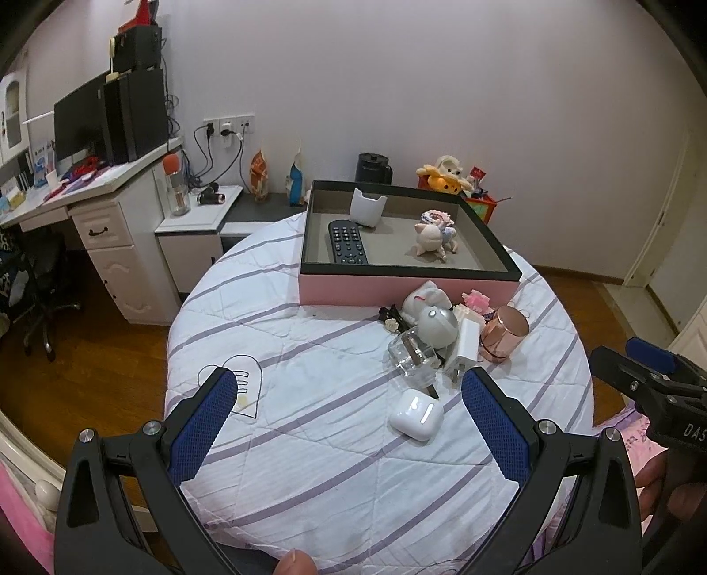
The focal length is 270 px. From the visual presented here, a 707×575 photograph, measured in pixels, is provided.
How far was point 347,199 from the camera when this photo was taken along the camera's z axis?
461mm

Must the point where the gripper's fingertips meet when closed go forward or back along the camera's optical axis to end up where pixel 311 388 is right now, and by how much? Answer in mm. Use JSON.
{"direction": "forward", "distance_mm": 106}

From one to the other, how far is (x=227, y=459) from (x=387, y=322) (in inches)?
8.34

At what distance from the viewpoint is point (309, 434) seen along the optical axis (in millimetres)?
204

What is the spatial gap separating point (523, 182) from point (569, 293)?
1.017 m

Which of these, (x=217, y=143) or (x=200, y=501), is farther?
(x=217, y=143)

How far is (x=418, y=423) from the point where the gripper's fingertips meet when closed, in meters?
0.123

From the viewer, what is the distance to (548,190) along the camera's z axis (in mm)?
1209

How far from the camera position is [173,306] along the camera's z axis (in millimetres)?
1089

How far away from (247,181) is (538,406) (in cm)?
133.7

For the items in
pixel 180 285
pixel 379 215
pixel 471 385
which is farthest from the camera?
pixel 180 285

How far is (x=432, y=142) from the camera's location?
107.8 centimetres

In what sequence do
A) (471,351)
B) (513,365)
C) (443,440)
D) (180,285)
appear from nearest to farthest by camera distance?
(443,440), (471,351), (513,365), (180,285)

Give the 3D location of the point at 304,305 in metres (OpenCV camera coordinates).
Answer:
(-0.049, 0.017, 0.310)

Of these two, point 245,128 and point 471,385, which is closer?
point 471,385

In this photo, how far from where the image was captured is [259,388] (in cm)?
22.9

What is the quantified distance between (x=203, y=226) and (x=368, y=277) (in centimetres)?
87.4

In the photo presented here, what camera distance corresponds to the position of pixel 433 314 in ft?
0.843

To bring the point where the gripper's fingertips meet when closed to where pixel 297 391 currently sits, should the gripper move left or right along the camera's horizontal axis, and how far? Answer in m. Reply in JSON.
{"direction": "left", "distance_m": 0.044}

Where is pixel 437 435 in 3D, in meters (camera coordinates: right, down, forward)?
(0.081, 0.129, 0.210)

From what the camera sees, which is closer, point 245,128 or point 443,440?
point 443,440

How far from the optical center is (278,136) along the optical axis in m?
1.037

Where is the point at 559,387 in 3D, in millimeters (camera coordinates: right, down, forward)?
(260, 118, 242)

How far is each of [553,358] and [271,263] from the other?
1.320 feet

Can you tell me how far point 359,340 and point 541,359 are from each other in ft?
0.777

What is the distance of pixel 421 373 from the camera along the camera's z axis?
0.242 m

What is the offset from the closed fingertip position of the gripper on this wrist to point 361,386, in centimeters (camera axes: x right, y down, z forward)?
(1.4, 5.4, 11.4)
